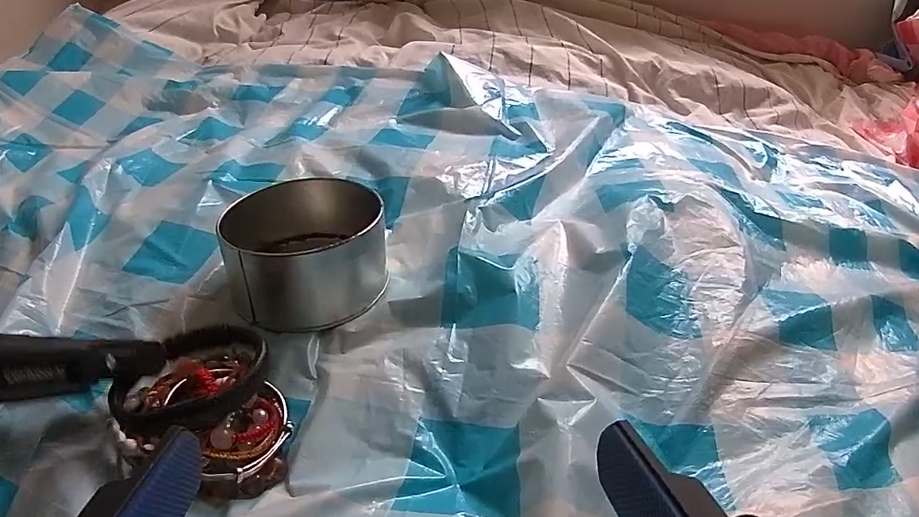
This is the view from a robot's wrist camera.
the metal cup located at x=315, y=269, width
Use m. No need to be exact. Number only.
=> 0.09
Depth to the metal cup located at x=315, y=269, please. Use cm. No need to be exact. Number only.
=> 25
